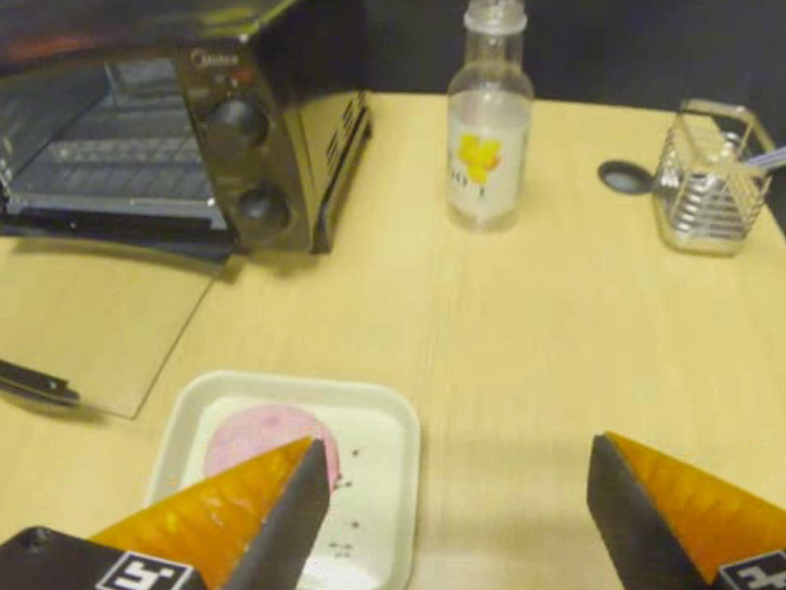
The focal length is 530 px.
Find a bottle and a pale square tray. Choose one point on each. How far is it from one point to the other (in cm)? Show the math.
Bottle: at (488, 109), depth ≈ 37.3 cm
Pale square tray: at (381, 496), depth ≈ 26.7 cm
Difference across the image ≈ 28.2 cm
Depth difference = 37.3 − 26.7 = 10.6 cm
Total distance = √(difference across the image² + depth difference²) = √(28.2² + 10.6²) = 30.1 cm
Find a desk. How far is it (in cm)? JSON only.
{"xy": [546, 332], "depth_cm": 38.1}
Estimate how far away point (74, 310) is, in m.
0.344
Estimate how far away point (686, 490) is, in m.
0.103
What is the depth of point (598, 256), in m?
0.440
